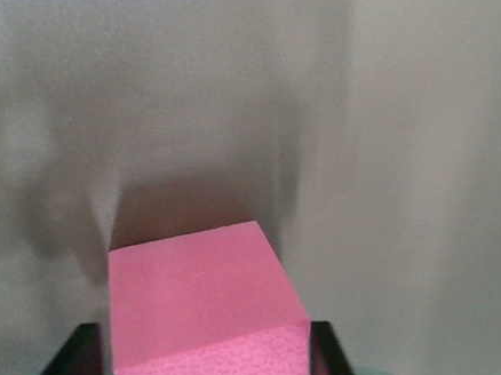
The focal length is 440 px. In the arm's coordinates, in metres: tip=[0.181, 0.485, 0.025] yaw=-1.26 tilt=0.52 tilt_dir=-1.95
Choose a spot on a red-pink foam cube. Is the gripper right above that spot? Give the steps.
Red-pink foam cube: pixel (211, 325)
Going straight down, the gripper lands at: (205, 334)
Error right in the picture ≈ -0.006 m
Error up in the picture ≈ 0.026 m
Picture right, in the arm's axes = (cos(yaw), sin(yaw)) = (cos(-1.26), sin(-1.26)) = (0.306, -0.952)
Picture up, in the arm's axes = (-sin(yaw), cos(yaw)) = (0.952, 0.306)
Move = error right × picture right + error up × picture up = -0.006 × (0.306, -0.952) + 0.026 × (0.952, 0.306) = (0.023, 0.014) m
Goal = tip + move = (0.181, 0.485) + (0.023, 0.014) = (0.204, 0.499) m
Length of the move = √(0.023² + 0.014²) = 0.027 m
Lined up (within 0.02 m)? 0.027 ≥ 0.02, so no
